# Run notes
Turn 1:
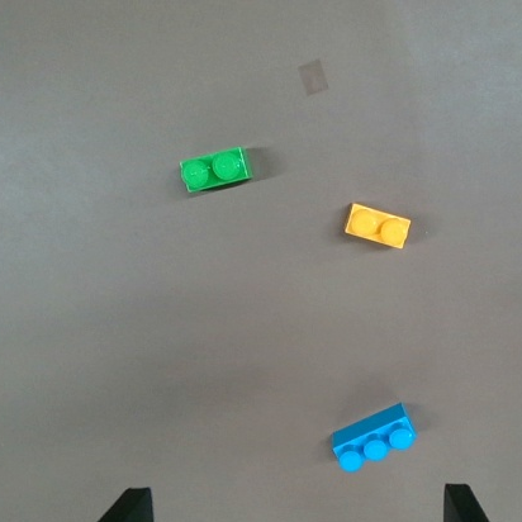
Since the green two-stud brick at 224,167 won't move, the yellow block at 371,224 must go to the left in the image to meet it.
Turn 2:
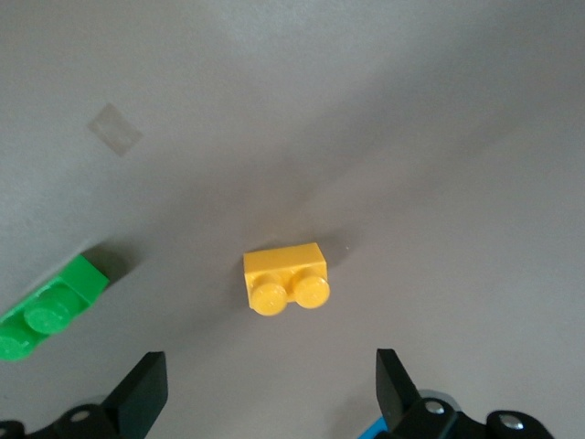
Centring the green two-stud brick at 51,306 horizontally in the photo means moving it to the right.
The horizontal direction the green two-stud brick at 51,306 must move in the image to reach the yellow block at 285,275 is right.
